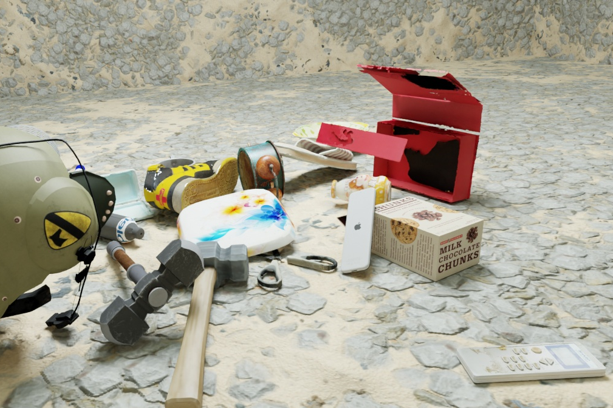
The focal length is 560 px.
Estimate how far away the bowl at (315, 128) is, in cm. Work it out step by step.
Edge pixels: (295, 136), (364, 123)
True size across the line of sight ~ 18.2 cm
Size in the image = sqrt((364 - 295)**2 + (136 - 123)**2) = 70 px
Depth = focal length * true size / size in the image = 560 * 18.2 / 70 = 145.6 cm
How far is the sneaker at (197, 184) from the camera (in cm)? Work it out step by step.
Edge pixels: (143, 186), (236, 184)
True size across the line of sight ~ 18.7 cm
Size in the image = sqrt((236 - 143)**2 + (186 - 184)**2) = 93 px
Depth = focal length * true size / size in the image = 560 * 18.7 / 93 = 112.6 cm
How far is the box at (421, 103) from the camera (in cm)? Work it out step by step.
Edge pixels: (430, 68), (430, 197)
True size across the line of sight ~ 24.5 cm
Size in the image = 197 - 68 = 129 px
Depth = focal length * true size / size in the image = 560 * 24.5 / 129 = 106.4 cm
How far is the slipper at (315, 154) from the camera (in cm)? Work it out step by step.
Edge pixels: (274, 145), (356, 163)
True size across the line of sight ~ 18.4 cm
Size in the image = sqrt((356 - 274)**2 + (163 - 145)**2) = 84 px
Depth = focal length * true size / size in the image = 560 * 18.4 / 84 = 122.7 cm
